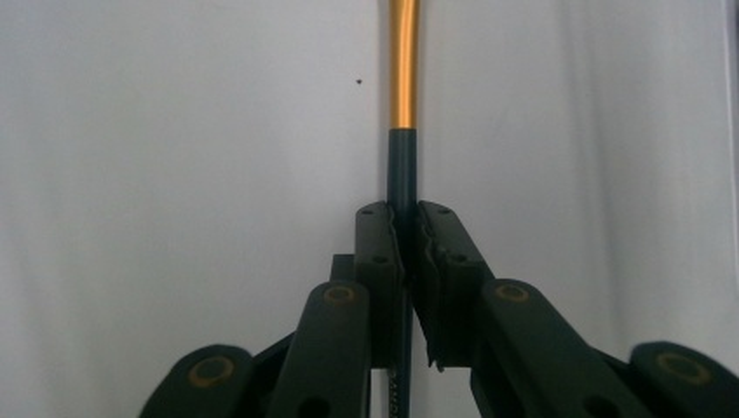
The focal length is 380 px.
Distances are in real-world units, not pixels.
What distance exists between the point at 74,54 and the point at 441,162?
111 mm

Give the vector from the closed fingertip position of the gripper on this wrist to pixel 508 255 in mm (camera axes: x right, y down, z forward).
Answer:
(33, 7, 0)

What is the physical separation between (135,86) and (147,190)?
30 millimetres

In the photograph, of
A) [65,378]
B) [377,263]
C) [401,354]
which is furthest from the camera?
[65,378]

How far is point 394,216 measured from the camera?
94 millimetres

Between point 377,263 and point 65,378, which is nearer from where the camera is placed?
point 377,263

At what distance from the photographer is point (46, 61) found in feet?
0.357

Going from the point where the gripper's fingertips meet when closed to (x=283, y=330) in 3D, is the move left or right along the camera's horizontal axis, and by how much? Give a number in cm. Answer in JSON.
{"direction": "left", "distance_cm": 3.5}

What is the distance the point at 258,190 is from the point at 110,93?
5.1 cm

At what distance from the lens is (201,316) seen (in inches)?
4.60

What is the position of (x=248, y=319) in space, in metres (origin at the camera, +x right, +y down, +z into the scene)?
(-0.037, 0.034, 0.117)

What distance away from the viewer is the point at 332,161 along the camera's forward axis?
111mm

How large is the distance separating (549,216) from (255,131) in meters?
0.090

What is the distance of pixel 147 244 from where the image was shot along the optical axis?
0.115m

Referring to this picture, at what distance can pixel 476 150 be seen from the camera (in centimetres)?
11.0

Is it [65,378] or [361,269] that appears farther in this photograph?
[65,378]

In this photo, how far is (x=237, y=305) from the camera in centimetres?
11.6

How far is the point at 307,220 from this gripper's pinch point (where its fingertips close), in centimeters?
2.7

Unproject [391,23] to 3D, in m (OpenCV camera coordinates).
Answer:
(0.006, -0.052, 0.106)

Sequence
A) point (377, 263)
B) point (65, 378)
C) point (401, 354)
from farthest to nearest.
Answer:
1. point (65, 378)
2. point (401, 354)
3. point (377, 263)

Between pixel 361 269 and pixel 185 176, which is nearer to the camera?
pixel 361 269

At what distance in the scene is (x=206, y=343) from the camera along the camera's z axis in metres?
0.118

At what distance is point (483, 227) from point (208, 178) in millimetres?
83

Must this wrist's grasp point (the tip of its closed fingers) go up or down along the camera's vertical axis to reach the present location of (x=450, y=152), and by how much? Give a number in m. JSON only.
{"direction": "up", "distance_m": 0.023}

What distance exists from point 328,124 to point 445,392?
87 mm

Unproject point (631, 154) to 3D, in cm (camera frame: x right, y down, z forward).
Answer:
(7.6, -1.6, 10.9)

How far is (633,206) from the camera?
0.362 feet
